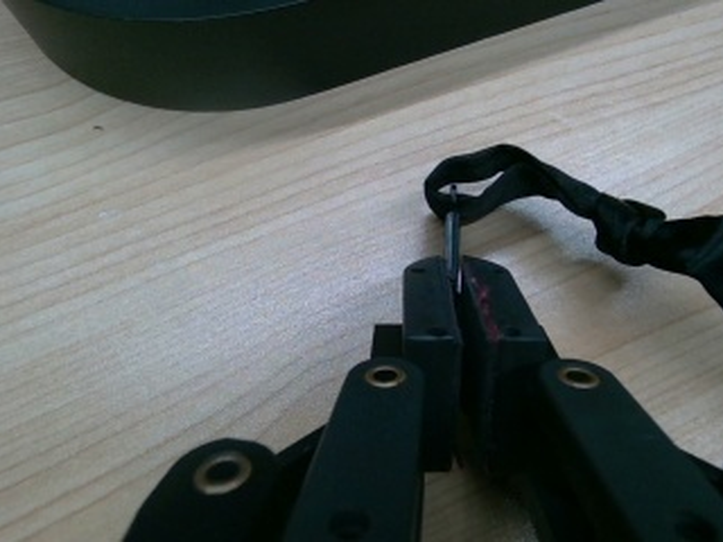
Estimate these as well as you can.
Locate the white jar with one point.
This photo doesn't show any white jar.

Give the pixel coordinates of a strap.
<514, 184>

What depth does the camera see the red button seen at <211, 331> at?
There isn't a red button in this view.

